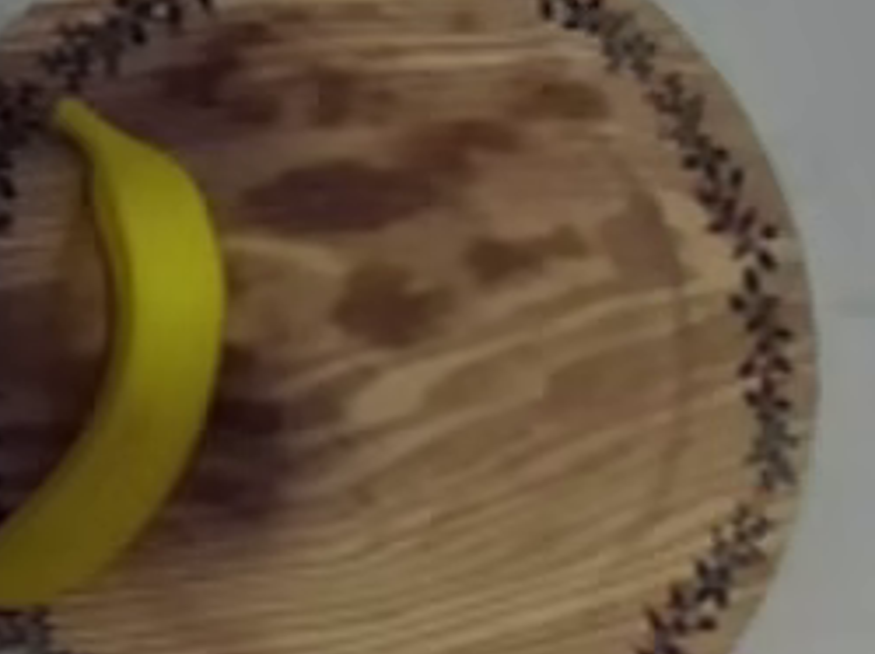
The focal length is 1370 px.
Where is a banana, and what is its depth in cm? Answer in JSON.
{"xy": [92, 505], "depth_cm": 35.8}
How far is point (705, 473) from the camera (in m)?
0.448
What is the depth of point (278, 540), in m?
0.410
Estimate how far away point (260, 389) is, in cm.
41.0
